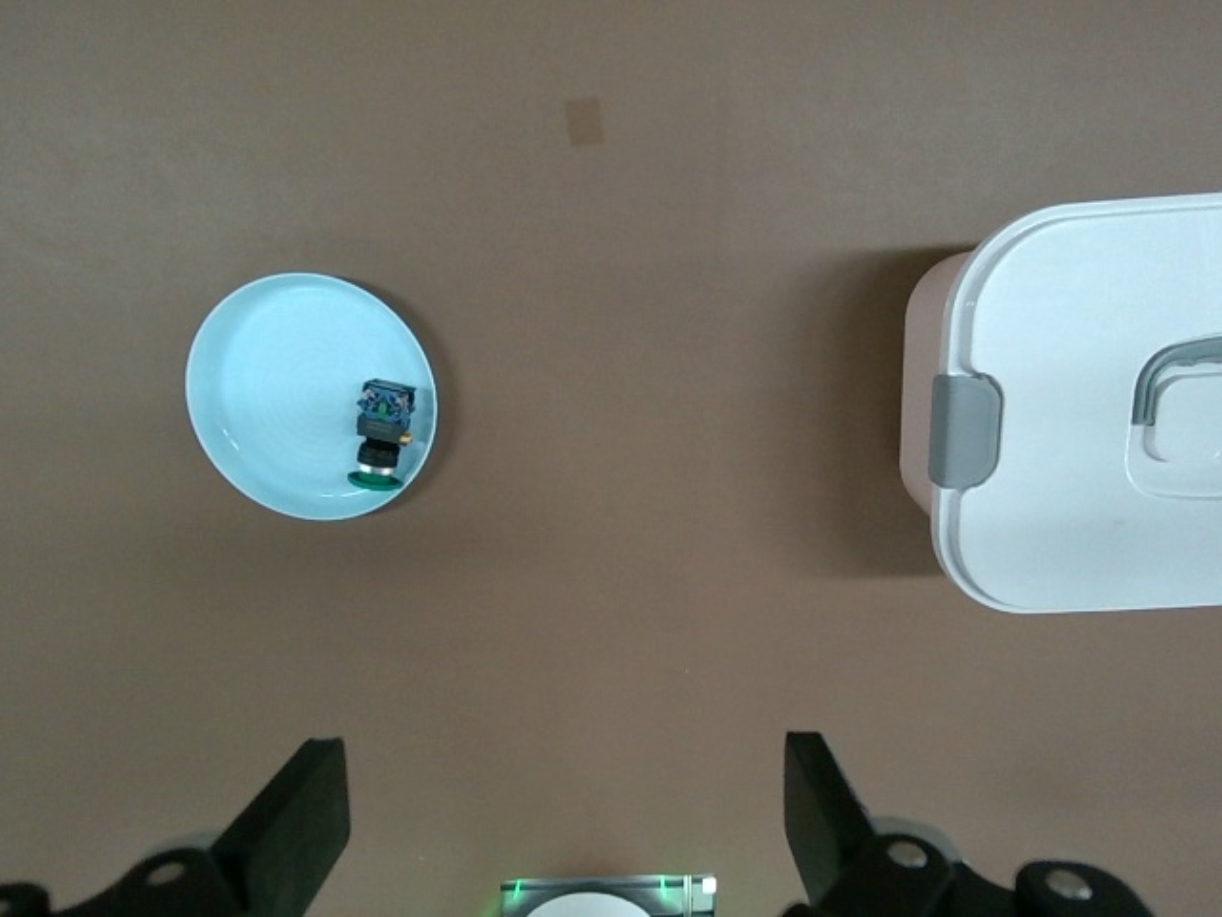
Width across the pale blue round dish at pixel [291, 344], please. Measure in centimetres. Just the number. 18
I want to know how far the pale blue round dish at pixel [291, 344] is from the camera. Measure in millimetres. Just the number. 548
